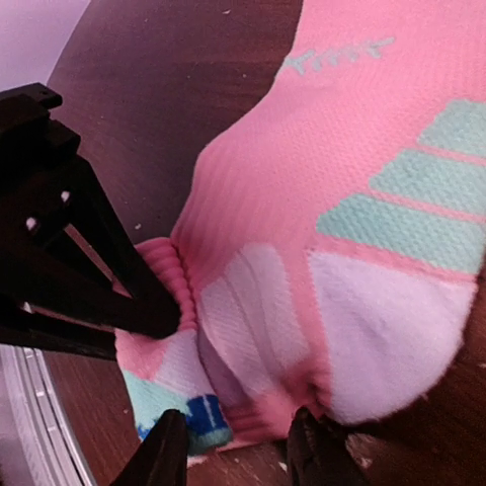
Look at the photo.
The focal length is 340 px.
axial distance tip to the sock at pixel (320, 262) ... 17 mm
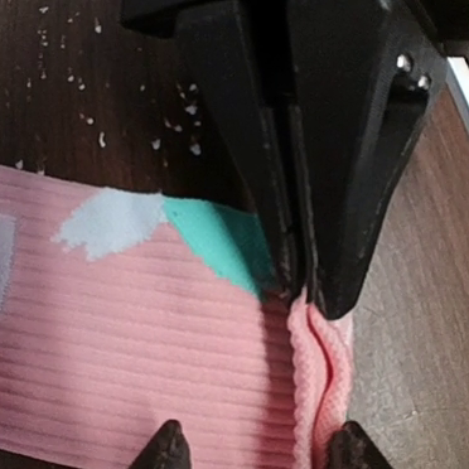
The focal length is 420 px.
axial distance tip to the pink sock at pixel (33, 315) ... 25 mm
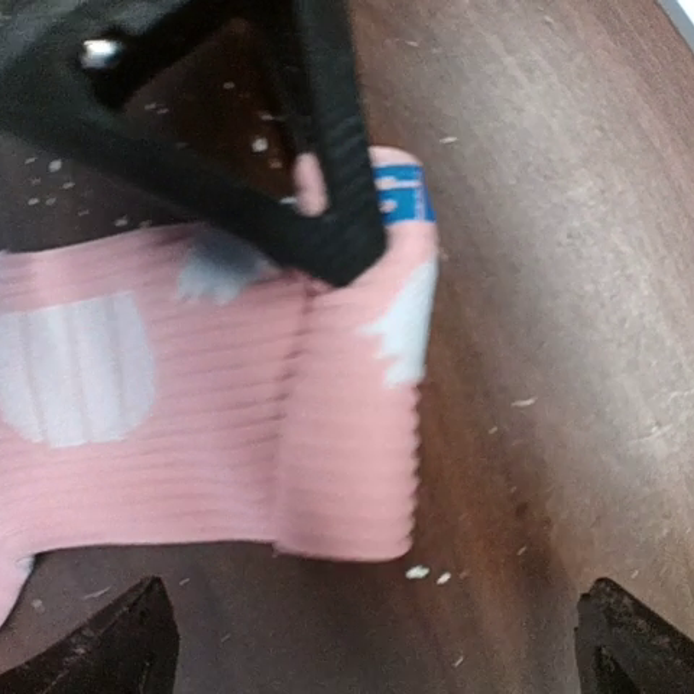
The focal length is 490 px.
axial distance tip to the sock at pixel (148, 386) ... 40 mm
